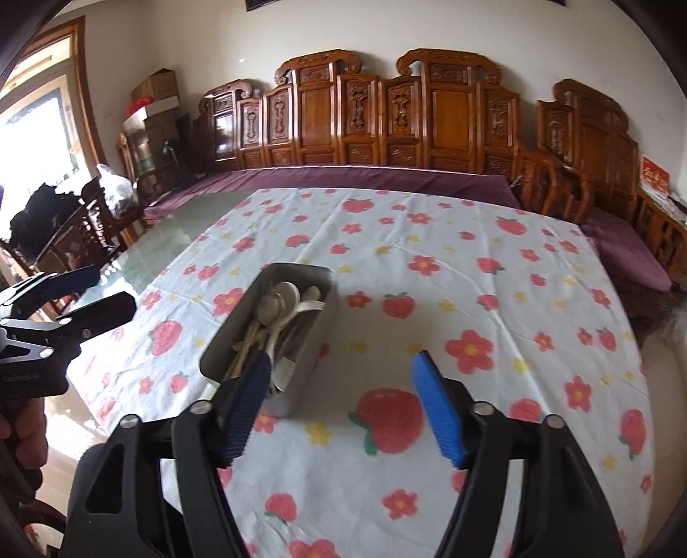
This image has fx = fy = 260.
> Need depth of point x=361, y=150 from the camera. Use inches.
48.7 in.
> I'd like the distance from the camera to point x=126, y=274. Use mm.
About 558 mm from the camera.
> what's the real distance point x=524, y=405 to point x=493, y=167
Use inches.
Around 46.6 in, point to point.
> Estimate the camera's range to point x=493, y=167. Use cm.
102.1 cm from the camera.
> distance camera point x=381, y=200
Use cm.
I'd estimate 65.3 cm.
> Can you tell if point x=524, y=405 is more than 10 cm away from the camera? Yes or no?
yes
